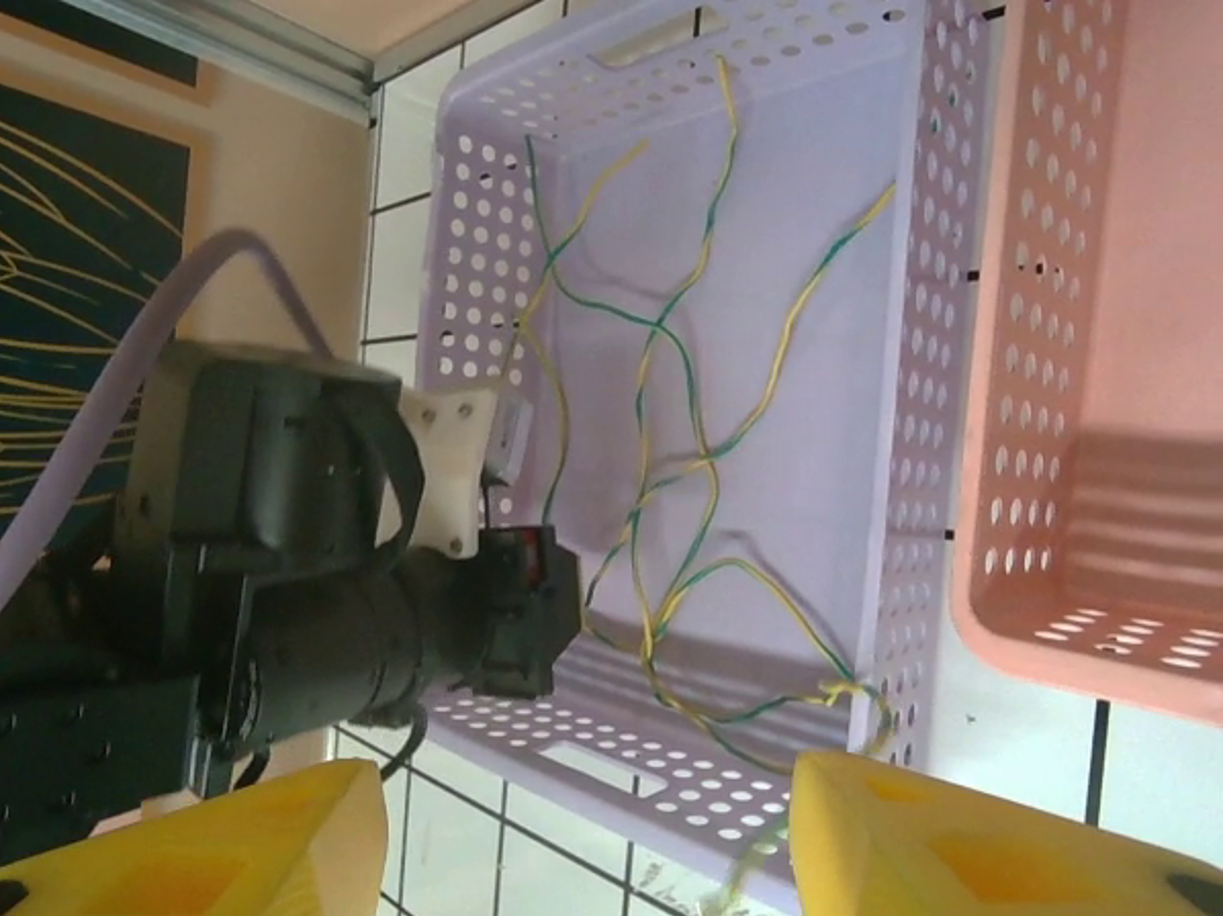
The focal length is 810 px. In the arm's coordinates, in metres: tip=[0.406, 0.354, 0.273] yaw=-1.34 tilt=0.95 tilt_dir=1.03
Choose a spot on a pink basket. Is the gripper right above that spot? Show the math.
Pink basket: pixel (1089, 563)
Going straight down, the gripper lands at: (1043, 683)
Error right in the image ≈ -0.004 m
Error up in the image ≈ 0.035 m
Image right, in the arm's axes = (cos(yaw), sin(yaw)) = (cos(-1.34), sin(-1.34)) = (0.229, -0.973)
Image up, in the arm's axes = (-sin(yaw), cos(yaw)) = (0.973, 0.229)
Move = error right * image right + error up * image up = -0.004 * (0.229, -0.973) + 0.035 * (0.973, 0.229) = (0.033, 0.012) m
Goal = tip + move = (0.406, 0.354) + (0.033, 0.012) = (0.439, 0.366) m
Length of the move = sqrt(0.033^2 + 0.012^2) = 0.035 m
Lined up (within 0.02 m)? 0.035 >= 0.02, so no
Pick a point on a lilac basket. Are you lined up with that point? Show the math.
Lilac basket: pixel (857, 93)
Going straight down, the gripper lands at: (1043, 683)
Error right in the image ≈ -0.067 m
Error up in the image ≈ 0.237 m
Image right, in the arm's axes = (cos(yaw), sin(yaw)) = (cos(-1.34), sin(-1.34)) = (0.229, -0.973)
Image up, in the arm's axes = (-sin(yaw), cos(yaw)) = (0.973, 0.229)
Move = error right * image right + error up * image up = -0.067 * (0.229, -0.973) + 0.237 * (0.973, 0.229) = (0.215, 0.119) m
Goal = tip + move = (0.406, 0.354) + (0.215, 0.119) = (0.621, 0.473) m
Length of the move = sqrt(0.215^2 + 0.119^2) = 0.246 m
Lined up (within 0.02 m)? 0.246 >= 0.02, so no
